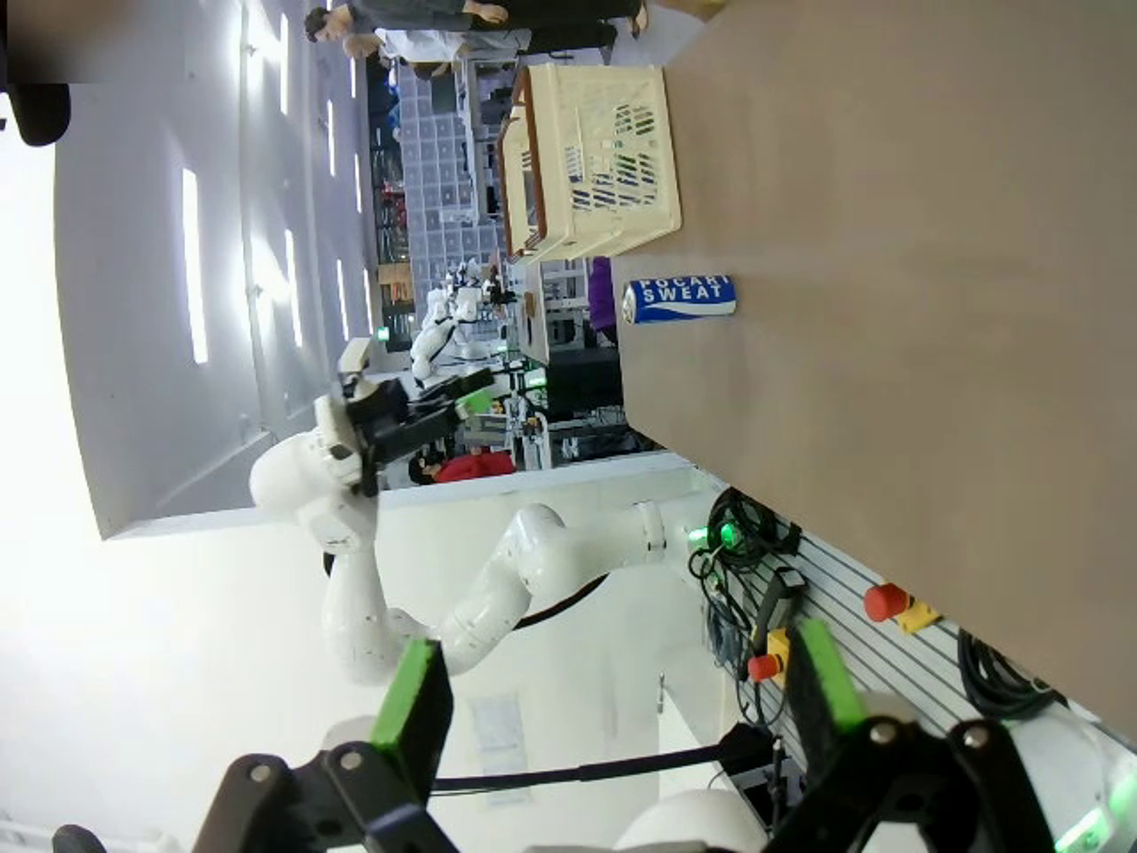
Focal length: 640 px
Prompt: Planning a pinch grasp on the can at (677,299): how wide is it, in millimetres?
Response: 50 millimetres

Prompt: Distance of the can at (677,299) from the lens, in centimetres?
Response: 72.1 centimetres

